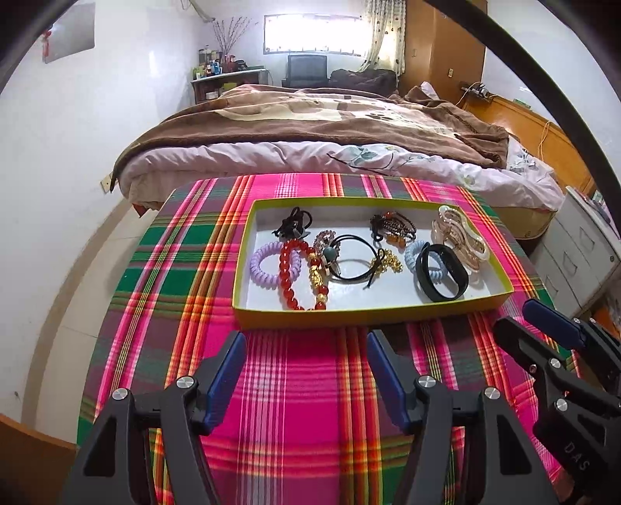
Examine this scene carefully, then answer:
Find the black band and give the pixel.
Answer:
(441, 272)

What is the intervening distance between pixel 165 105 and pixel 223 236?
2.059m

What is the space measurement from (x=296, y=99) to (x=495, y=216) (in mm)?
1136

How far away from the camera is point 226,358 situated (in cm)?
9.3

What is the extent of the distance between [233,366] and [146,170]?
2.430 feet

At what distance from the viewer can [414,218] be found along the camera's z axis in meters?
0.288

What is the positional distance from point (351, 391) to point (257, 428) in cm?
7.5

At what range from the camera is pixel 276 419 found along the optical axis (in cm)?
14.9

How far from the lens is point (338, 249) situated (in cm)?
24.6

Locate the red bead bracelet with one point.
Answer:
(285,278)

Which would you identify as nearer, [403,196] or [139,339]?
[139,339]

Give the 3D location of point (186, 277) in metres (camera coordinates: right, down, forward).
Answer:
(-0.129, 0.007, 0.232)

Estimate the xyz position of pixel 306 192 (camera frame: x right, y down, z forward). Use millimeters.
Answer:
(-3, -119, 342)

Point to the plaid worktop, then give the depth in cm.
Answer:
(163, 280), 22.9 cm

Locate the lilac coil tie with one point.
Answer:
(261, 268)

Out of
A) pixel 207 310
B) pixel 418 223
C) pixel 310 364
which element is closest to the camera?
pixel 310 364

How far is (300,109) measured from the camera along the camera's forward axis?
0.886 m

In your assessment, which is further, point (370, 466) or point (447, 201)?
point (447, 201)

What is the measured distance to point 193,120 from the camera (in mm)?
659

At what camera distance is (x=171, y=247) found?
26.2 cm

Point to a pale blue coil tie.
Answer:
[414,255]

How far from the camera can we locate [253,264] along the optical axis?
0.235 meters

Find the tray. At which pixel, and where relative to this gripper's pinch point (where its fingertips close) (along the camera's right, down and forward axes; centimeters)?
(361, 316), offset (4.2, 0.0, 5.1)
